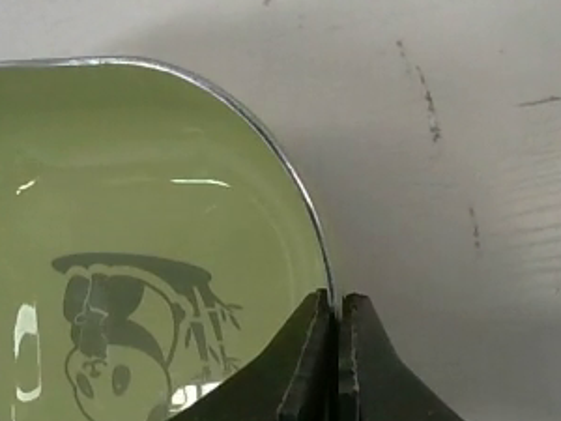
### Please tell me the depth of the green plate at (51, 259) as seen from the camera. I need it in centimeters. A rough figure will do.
20

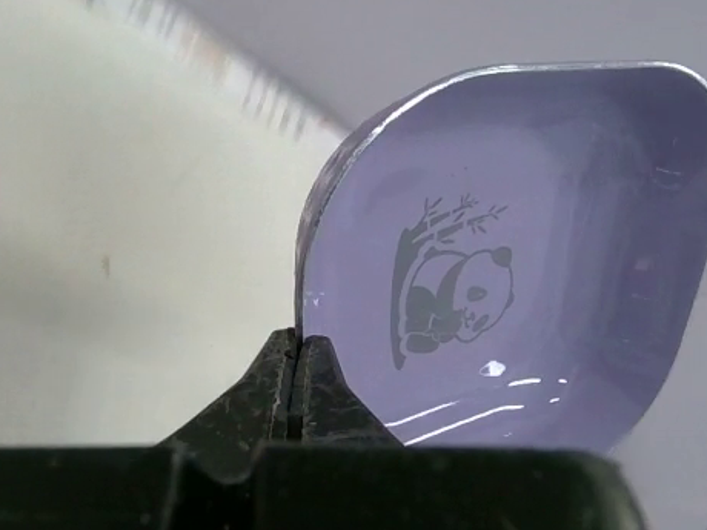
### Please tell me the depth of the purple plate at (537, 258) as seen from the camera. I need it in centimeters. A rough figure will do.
21

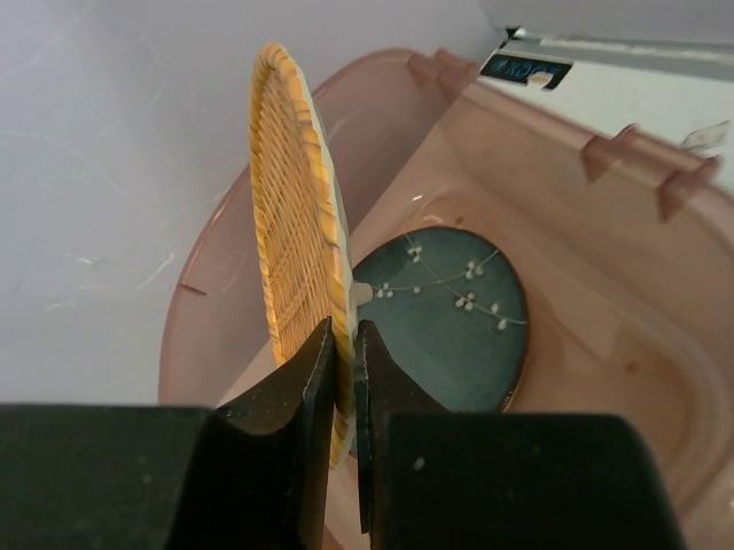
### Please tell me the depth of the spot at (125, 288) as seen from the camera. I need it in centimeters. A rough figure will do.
48

